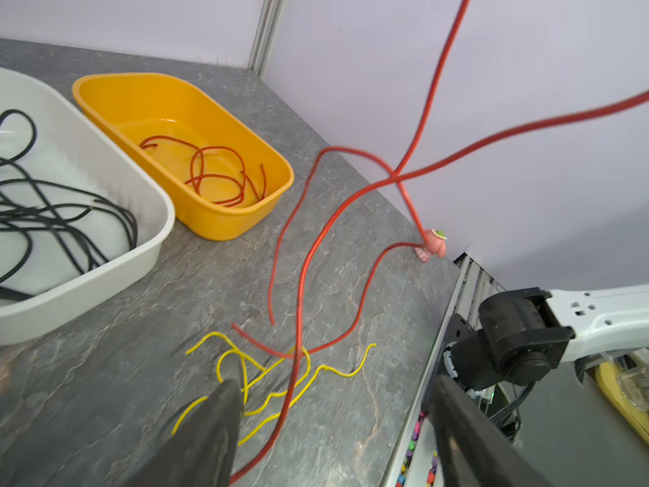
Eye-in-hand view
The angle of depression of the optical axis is 40 degrees.
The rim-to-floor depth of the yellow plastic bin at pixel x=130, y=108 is 0.062 meters.
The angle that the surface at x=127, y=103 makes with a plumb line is 9 degrees.
